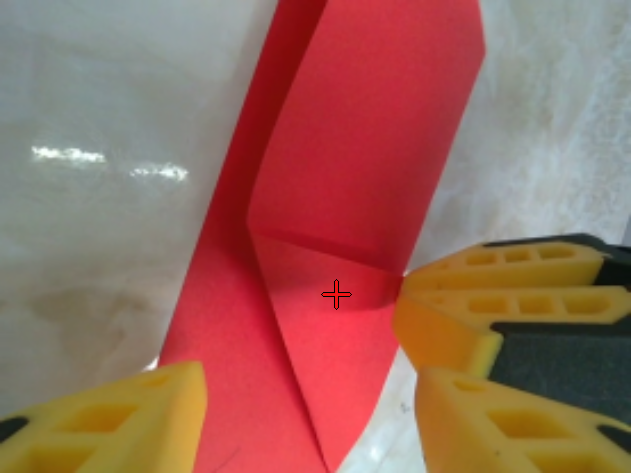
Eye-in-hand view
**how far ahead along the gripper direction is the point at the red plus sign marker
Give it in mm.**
47 millimetres.

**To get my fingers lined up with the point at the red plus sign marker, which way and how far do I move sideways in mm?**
9 millimetres to the right.

